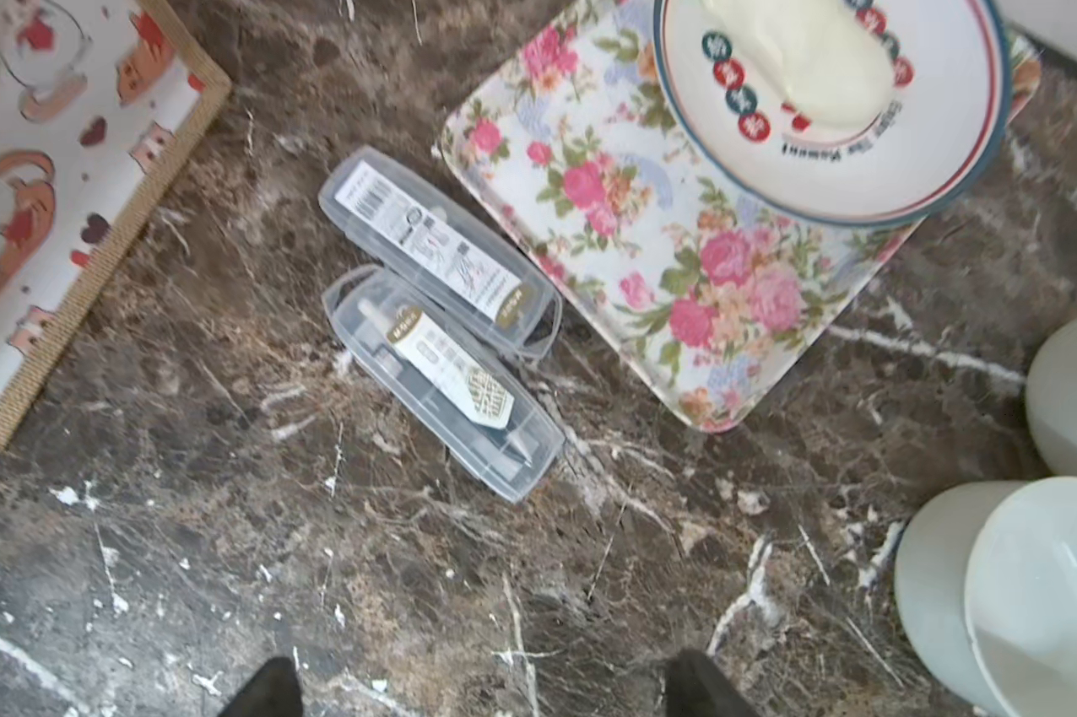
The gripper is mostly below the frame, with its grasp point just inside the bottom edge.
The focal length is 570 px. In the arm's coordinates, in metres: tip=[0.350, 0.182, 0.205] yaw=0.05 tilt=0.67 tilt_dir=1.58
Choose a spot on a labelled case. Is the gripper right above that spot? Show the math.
Labelled case: pixel (437, 250)
Where the gripper would land: (469, 557)
Error right in the picture ≈ -0.019 m
Error up in the picture ≈ 0.142 m
Picture right, in the arm's axes = (cos(yaw), sin(yaw)) = (cos(0.05), sin(0.05)) = (0.999, 0.050)
Picture up, in the arm's axes = (-sin(yaw), cos(yaw)) = (-0.050, 0.999)
Move = error right × picture right + error up × picture up = -0.019 × (0.999, 0.050) + 0.142 × (-0.050, 0.999) = (-0.026, 0.141) m
New position = tip + move = (0.350, 0.182) + (-0.026, 0.141) = (0.324, 0.323) m
Distance to move = √((-0.026)² + 0.141²) = 0.143 m
Lined up (within 0.02 m)? 0.143 ≥ 0.02, so no
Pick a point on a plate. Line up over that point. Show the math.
Plate: pixel (946, 158)
Where the gripper would land: (469, 557)
Error right in the picture ≈ 0.253 m
Error up in the picture ≈ 0.198 m
Picture right, in the arm's axes = (cos(yaw), sin(yaw)) = (cos(0.05), sin(0.05)) = (0.999, 0.050)
Picture up, in the arm's axes = (-sin(yaw), cos(yaw)) = (-0.050, 0.999)
Move = error right × picture right + error up × picture up = 0.253 × (0.999, 0.050) + 0.198 × (-0.050, 0.999) = (0.243, 0.210) m
New position = tip + move = (0.350, 0.182) + (0.243, 0.210) = (0.593, 0.392) m
Distance to move = √(0.243² + 0.210²) = 0.321 m
Already lined up (within 0.02 m)? 0.321 ≥ 0.02, so no
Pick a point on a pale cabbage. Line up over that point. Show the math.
Pale cabbage: pixel (790, 35)
Where the gripper would land: (469, 557)
Error right in the picture ≈ 0.156 m
Error up in the picture ≈ 0.241 m
Picture right, in the arm's axes = (cos(yaw), sin(yaw)) = (cos(0.05), sin(0.05)) = (0.999, 0.050)
Picture up, in the arm's axes = (-sin(yaw), cos(yaw)) = (-0.050, 0.999)
Move = error right × picture right + error up × picture up = 0.156 × (0.999, 0.050) + 0.241 × (-0.050, 0.999) = (0.144, 0.249) m
New position = tip + move = (0.350, 0.182) + (0.144, 0.249) = (0.494, 0.431) m
Distance to move = √(0.144² + 0.249²) = 0.288 m
Already lined up (within 0.02 m)? 0.288 ≥ 0.02, so no
